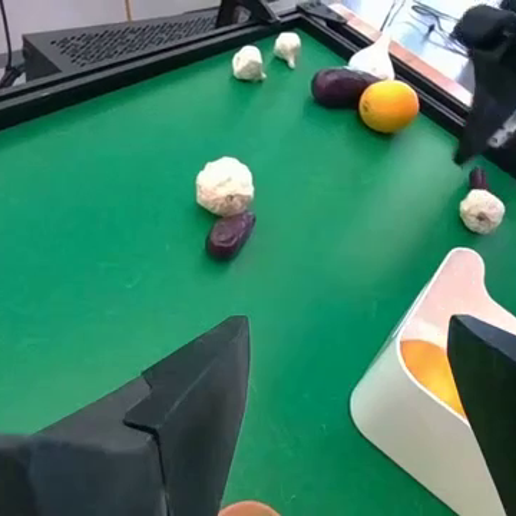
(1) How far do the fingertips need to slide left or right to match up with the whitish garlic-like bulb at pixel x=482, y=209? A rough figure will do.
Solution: Right 0.17 m
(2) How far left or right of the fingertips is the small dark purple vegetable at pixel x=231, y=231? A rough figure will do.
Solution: Left 0.07 m
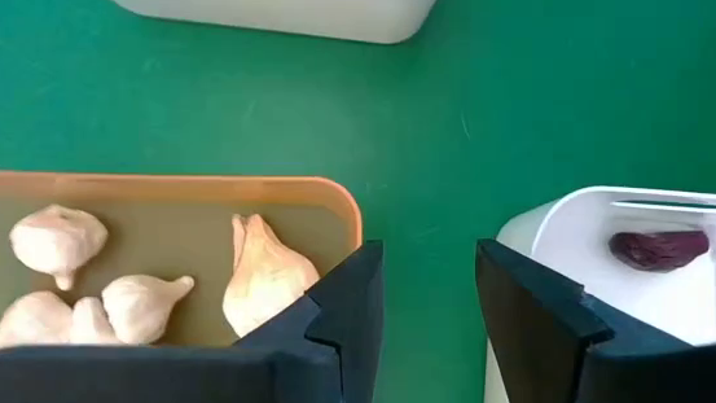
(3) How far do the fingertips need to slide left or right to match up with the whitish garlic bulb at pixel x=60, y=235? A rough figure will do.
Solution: Left 0.16 m
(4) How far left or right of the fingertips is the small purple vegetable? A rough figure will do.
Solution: Right 0.12 m
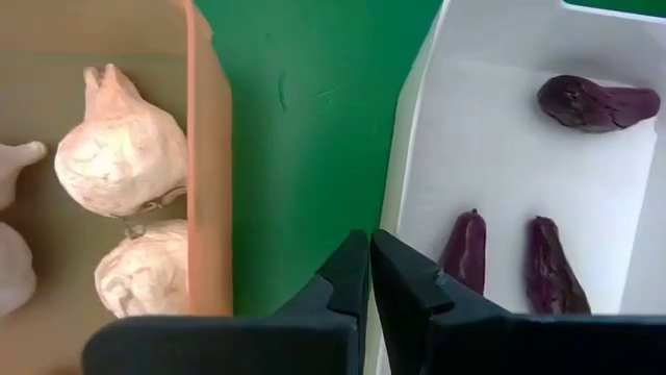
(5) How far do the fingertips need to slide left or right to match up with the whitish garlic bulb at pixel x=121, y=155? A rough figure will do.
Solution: Left 0.08 m
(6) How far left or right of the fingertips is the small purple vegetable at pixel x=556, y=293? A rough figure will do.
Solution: Right 0.09 m
